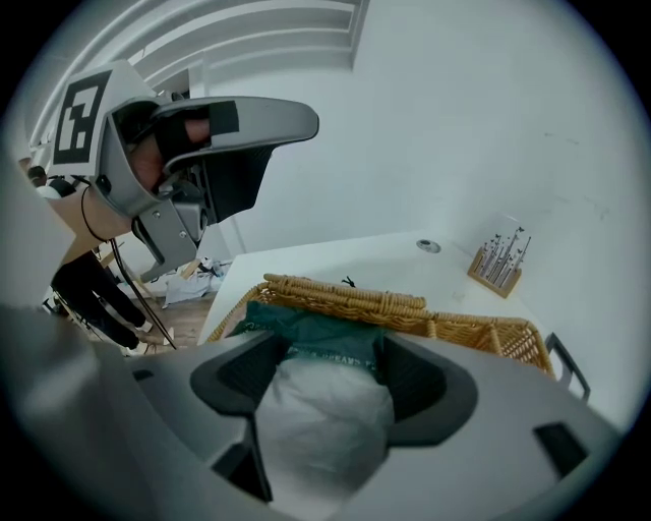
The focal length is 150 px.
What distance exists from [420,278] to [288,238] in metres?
0.901

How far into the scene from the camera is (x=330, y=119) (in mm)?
626

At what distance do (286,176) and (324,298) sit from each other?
2.816 ft

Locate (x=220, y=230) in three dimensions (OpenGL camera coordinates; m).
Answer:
(-0.817, 0.196, -1.032)

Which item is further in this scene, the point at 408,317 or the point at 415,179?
the point at 415,179

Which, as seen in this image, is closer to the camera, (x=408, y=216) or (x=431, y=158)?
(x=431, y=158)

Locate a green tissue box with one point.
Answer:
[328,327]

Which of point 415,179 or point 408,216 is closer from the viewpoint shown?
point 415,179

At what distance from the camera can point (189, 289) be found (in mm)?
1068

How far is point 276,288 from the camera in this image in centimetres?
16.2

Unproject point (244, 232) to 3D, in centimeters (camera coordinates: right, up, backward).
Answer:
(-57.1, 16.4, -98.8)

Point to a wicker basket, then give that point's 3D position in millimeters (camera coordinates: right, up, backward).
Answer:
(347,295), at (20, -38, -141)

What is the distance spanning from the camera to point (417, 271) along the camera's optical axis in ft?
0.948

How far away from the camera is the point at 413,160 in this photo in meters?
0.436

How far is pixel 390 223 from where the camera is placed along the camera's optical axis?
2.214 feet

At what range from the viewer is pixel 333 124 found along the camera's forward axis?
0.638m

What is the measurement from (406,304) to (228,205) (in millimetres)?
185

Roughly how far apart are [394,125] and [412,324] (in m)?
0.692

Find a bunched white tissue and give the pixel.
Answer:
(326,411)

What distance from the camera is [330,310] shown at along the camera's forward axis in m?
0.145
